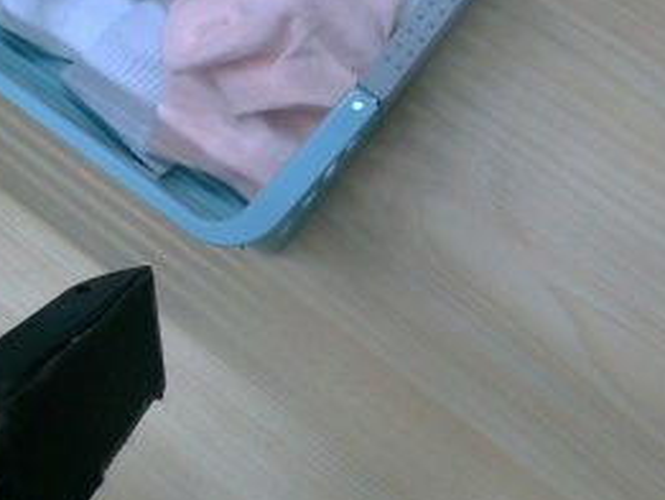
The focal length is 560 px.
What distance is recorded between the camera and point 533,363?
230mm

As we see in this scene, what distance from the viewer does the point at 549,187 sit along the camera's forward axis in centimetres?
24.3

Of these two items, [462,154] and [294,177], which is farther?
[462,154]

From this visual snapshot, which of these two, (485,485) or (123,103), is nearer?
(485,485)

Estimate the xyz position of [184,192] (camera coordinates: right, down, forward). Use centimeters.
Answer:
(-6.4, -2.5, 25.1)

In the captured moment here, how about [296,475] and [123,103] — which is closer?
[296,475]

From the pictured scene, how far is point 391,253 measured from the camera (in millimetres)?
244

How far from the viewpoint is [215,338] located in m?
0.244

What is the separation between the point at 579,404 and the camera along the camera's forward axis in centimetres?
22.5

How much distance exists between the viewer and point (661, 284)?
0.231 metres

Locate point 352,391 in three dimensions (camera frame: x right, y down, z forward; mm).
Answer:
(9, 60, 235)

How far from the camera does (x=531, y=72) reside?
0.831ft

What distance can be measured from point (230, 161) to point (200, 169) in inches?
0.54

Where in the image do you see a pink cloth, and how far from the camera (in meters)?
(273, 31), 0.217 meters

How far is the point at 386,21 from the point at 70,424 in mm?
198

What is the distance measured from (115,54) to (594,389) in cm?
25.7

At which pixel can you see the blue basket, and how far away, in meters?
(332, 161), 0.168 meters

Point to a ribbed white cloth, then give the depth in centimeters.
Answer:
(80, 21), 27.2 centimeters

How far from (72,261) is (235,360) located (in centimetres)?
8.6

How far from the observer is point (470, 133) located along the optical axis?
250 millimetres
